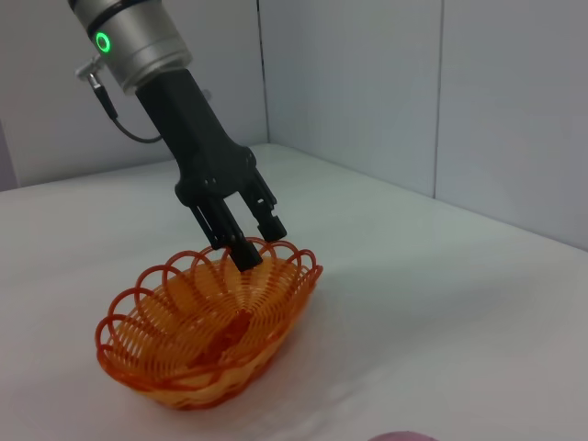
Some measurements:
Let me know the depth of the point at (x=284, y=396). 0.333 meters
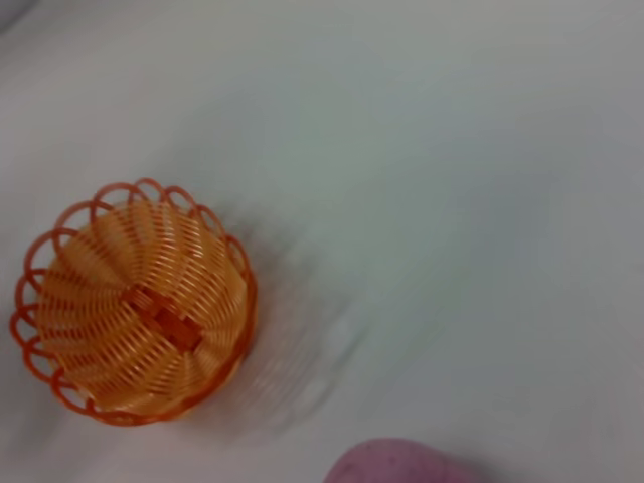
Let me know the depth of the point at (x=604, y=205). 0.295 meters
